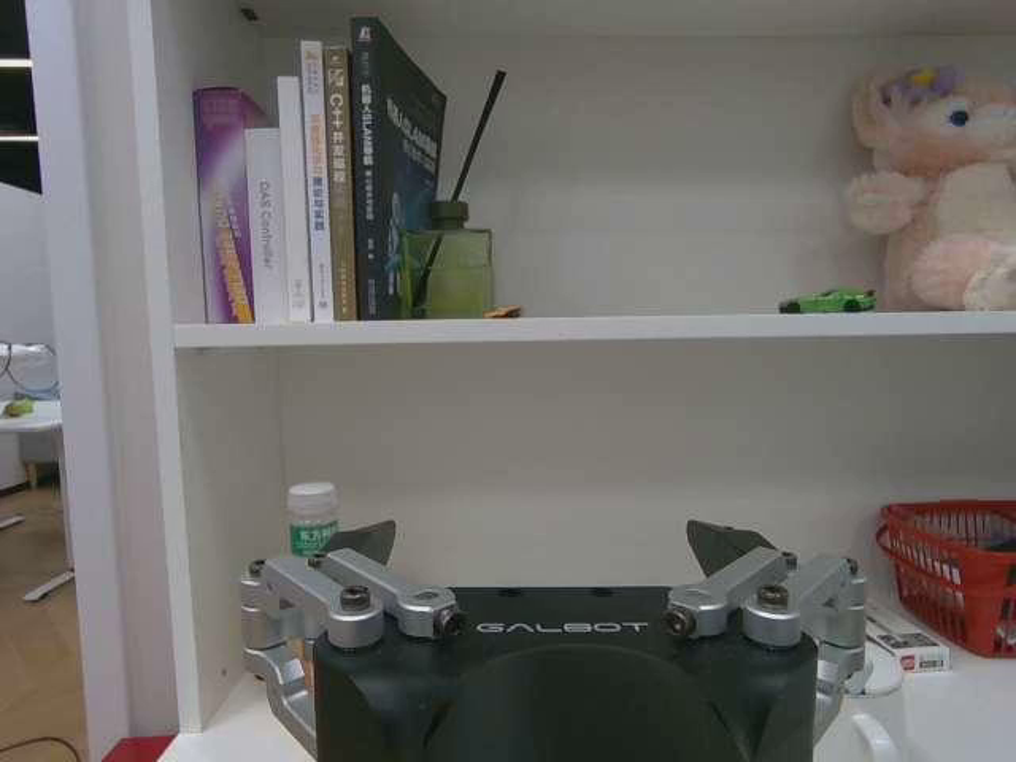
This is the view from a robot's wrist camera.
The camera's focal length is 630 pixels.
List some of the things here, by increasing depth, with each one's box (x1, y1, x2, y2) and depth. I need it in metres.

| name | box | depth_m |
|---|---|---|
| white book | [300, 41, 335, 322] | 0.485 |
| white pill bottle | [287, 483, 338, 557] | 0.527 |
| brown book | [324, 46, 357, 321] | 0.530 |
| purple box | [194, 87, 265, 322] | 0.531 |
| white book | [244, 129, 289, 324] | 0.534 |
| white book | [278, 76, 311, 322] | 0.535 |
| green toy car | [779, 289, 876, 314] | 0.555 |
| black book | [351, 17, 446, 319] | 0.576 |
| white cardboard box | [865, 600, 951, 673] | 0.596 |
| green glass bottle | [400, 202, 494, 319] | 0.608 |
| red plastic basket | [878, 500, 1016, 657] | 0.633 |
| pink plush toy | [846, 67, 1016, 310] | 0.633 |

